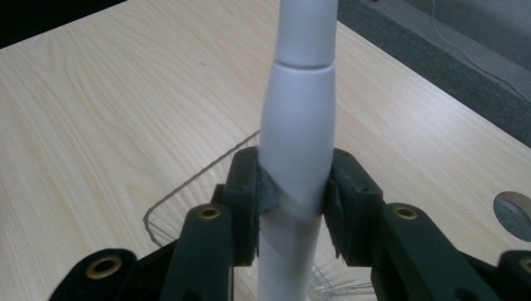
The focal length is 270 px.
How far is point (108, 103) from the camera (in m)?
0.311
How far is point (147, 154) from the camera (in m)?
0.281
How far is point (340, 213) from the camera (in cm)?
8.1
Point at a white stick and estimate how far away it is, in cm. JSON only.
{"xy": [296, 151], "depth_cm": 8.2}
